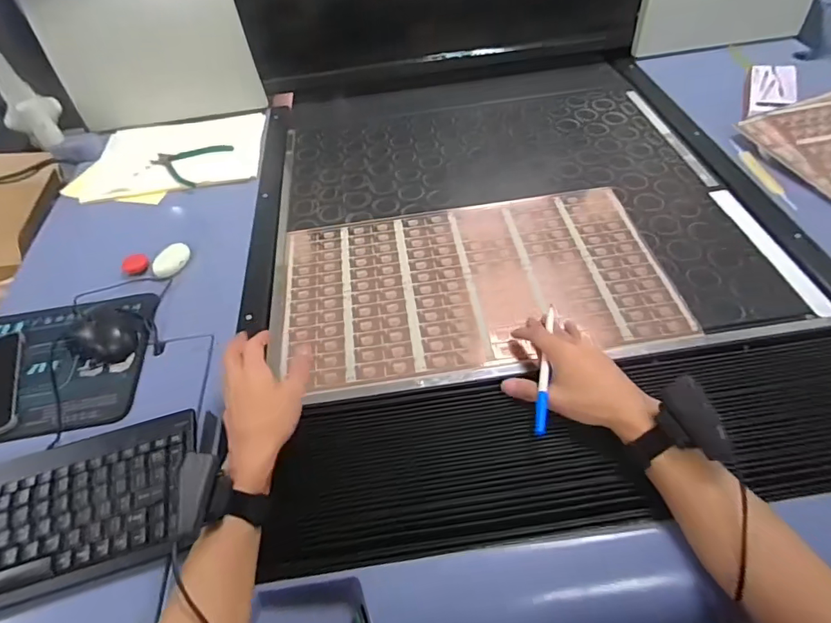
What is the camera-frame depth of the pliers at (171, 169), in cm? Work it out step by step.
Edge pixels: (150, 161), (234, 149)
Actual size across the line of sight ≈ 15.9 cm
Size in the image = √((234 − 150)² + (161 − 149)²) = 85 px
Focal length ≈ 480 px
Depth = focal length × actual size / size in the image = 480 × 15.9 / 85 = 89.8 cm
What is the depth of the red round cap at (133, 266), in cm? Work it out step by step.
Edge pixels: (121, 264), (149, 264)
Actual size across the line of sight ≈ 4.5 cm
Size in the image = 149 − 121 = 28 px
Depth = focal length × actual size / size in the image = 480 × 4.5 / 28 = 77.1 cm
